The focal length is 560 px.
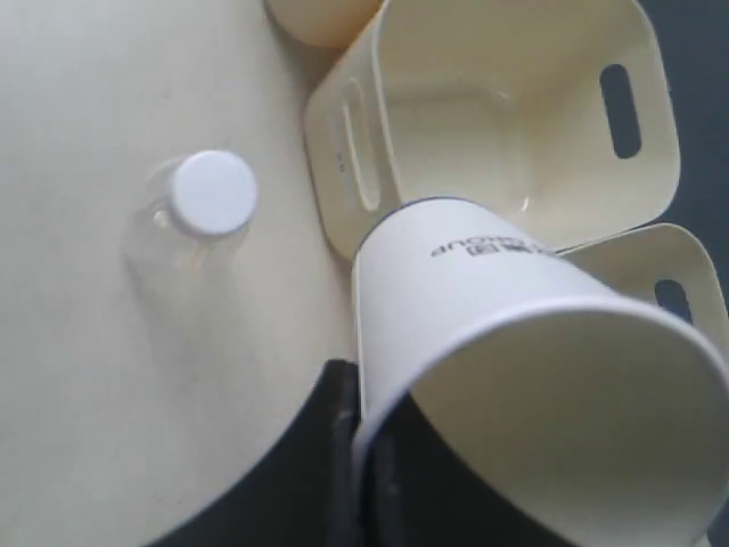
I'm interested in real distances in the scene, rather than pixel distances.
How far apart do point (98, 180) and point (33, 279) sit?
0.245 feet

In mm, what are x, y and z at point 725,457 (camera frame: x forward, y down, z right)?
(110, 40, 70)

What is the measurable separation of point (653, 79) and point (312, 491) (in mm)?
460

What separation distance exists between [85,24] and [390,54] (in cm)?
21.0

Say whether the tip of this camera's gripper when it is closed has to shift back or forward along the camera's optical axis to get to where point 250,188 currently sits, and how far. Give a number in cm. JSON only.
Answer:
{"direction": "forward", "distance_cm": 14.4}

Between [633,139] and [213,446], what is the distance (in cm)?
40.3

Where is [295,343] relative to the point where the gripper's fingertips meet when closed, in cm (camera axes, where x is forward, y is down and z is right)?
(30.2, 3.8, -5.0)

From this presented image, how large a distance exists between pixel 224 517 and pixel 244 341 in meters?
0.351

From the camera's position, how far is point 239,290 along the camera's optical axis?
1.341 ft

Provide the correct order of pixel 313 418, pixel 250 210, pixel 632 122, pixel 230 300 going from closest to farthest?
pixel 313 418, pixel 250 210, pixel 230 300, pixel 632 122

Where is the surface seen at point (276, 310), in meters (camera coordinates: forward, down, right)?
(0.419, 0.045, -0.065)

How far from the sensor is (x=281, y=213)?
42.9 centimetres

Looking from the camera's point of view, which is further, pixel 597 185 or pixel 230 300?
pixel 597 185

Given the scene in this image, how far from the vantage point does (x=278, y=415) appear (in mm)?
410

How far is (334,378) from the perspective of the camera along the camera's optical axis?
0.344 ft

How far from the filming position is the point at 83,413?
357mm

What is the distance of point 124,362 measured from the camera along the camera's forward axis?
37.1cm

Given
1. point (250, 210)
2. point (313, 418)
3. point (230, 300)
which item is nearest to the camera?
point (313, 418)

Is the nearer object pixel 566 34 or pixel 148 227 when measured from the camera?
pixel 148 227

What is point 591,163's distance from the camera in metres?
0.475

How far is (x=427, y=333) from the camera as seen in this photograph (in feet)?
0.309

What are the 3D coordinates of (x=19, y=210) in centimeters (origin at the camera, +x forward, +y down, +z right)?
(35.6, -2.5, -21.5)

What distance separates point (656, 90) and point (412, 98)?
18.9cm

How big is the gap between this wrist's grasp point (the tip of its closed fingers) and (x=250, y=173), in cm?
16.9

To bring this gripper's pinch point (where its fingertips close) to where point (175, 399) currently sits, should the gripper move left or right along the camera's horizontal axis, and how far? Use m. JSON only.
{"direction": "left", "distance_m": 0.126}

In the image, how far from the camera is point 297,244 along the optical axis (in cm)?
43.2
